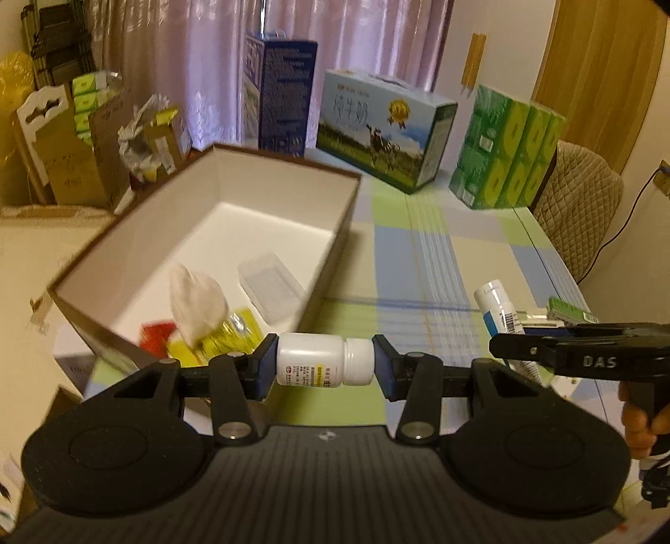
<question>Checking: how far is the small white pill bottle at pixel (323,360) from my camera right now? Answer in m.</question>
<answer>Approximately 0.128 m.</answer>
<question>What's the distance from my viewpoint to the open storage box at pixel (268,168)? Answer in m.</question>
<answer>Approximately 0.458 m.</answer>
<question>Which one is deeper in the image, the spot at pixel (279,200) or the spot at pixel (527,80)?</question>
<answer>The spot at pixel (527,80).</answer>
